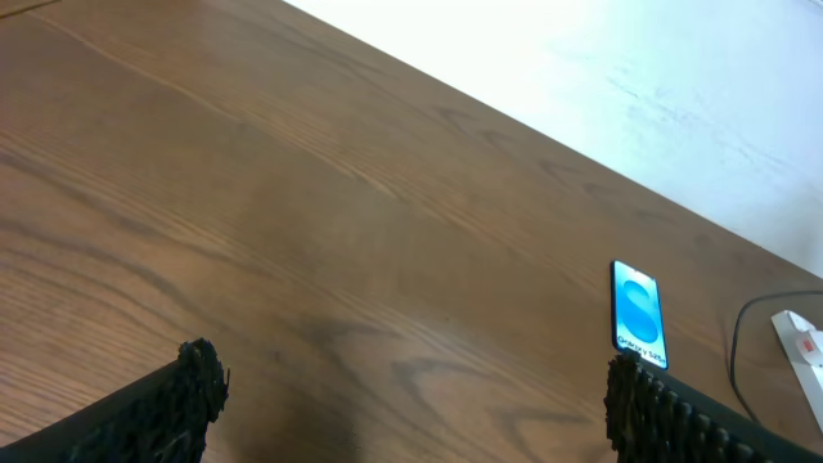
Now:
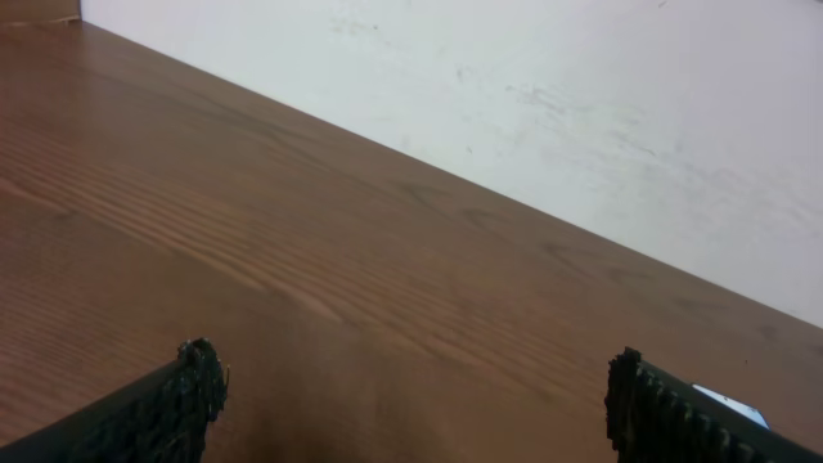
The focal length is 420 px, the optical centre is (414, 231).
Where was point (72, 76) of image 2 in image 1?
[213, 17]
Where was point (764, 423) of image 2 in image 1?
[656, 289]
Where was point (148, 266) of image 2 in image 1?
[290, 158]
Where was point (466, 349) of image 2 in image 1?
[468, 222]
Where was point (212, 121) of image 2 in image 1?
[307, 54]
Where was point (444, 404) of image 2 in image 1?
[451, 247]
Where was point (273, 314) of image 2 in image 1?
[359, 190]
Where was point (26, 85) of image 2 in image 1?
[191, 27]
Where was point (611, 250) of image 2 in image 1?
[594, 170]
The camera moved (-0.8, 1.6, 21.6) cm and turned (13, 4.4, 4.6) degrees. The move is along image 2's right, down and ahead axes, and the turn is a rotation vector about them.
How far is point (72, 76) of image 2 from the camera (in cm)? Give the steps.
Same point in image 1: (213, 17)
Lens distortion: small
Without the rotation = (213, 17) rotated by (-13, -4.4, -4.6) degrees = (178, 137)
Parallax in x = 178 - 72 = 106 px
Pixels from centre = 178 - 414 = -236 px
Depth = (focal length · move right - pixels from centre · move ahead) / parallax = (420 · (-0.8) - (-236) · 21.6) / 106 = (-336 - (-5097.6)) / 106 = 4761.6 / 106 = 44.9 cm
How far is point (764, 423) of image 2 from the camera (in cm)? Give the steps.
Same point in image 1: (656, 289)
Lens distortion: small
Without the rotation = (656, 289) rotated by (-13, -4.4, -4.6) degrees = (634, 367)
Parallax in x = 634 - 764 = -130 px
Pixels from centre = 634 - 414 = 220 px
Depth = (focal length · move right - pixels from centre · move ahead) / parallax = (420 · (-0.8) - 220 · 21.6) / (-130) = (-336 - 4752) / (-130) = -5088 / (-130) = 39.1 cm
